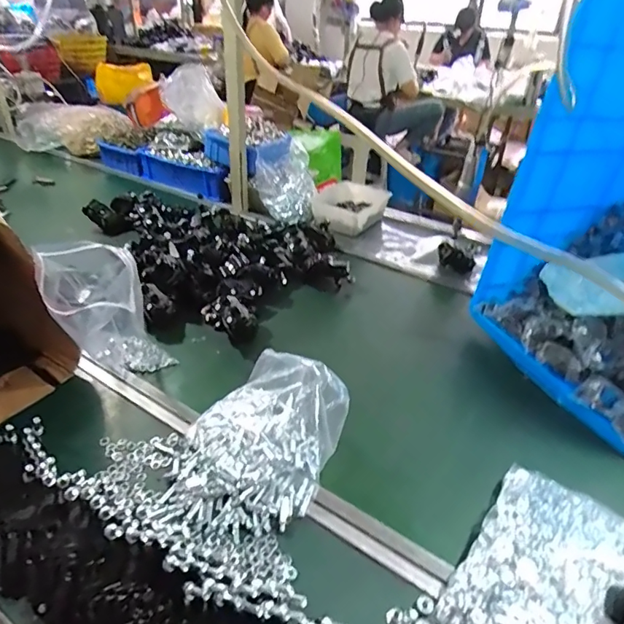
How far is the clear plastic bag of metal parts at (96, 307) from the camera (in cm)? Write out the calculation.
Endpoints: (73, 242), (126, 371)
True span ≈ 20.5 cm
Apparent span = √((126 - 73)² + (371 - 242)²) = 139 px
Focal length ≈ 480 px
Distance from the camera = focal length · true span / apparent span = 480 · 20.5 / 139 = 70.8 cm
